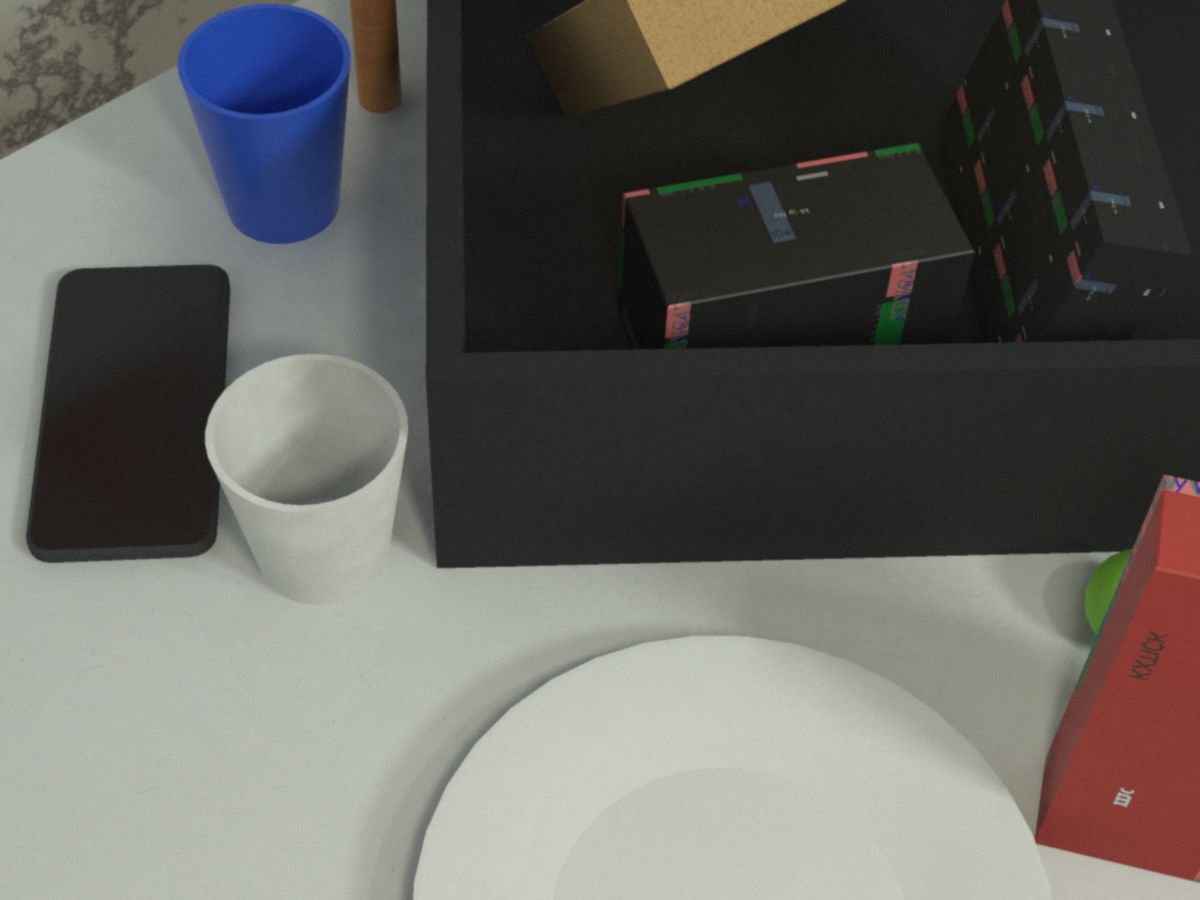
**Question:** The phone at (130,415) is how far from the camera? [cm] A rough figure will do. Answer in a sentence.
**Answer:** Along the camera's viewing axis, the phone at (130,415) is 85 centimetres out.

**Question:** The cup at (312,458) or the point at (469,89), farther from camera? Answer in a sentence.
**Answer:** Comparing the cup at (312,458) with the point at (469,89), the object at greater depth is the point at (469,89).

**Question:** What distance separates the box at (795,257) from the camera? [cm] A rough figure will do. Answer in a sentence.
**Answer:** From where the picture was taken, the box at (795,257) is about 83 centimetres away.

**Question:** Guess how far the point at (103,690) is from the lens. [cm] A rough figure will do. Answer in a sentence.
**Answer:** From the look of it, the point at (103,690) is 78 centimetres from the camera.

